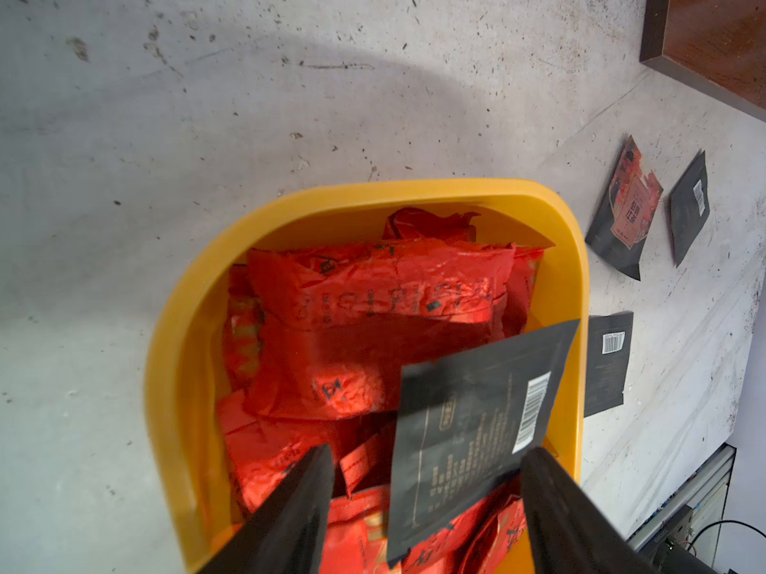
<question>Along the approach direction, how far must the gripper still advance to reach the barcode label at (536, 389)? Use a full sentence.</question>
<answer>Measured along the approach axis, the fingertips are short of the barcode label at (536, 389) by 0.041 m.</answer>
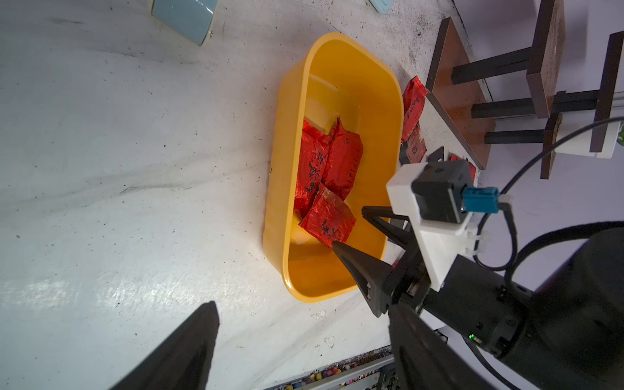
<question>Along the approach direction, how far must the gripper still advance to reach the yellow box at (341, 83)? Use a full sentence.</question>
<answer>Measured along the approach axis, the fingertips are short of the yellow box at (341, 83) by 0.244 m.</answer>
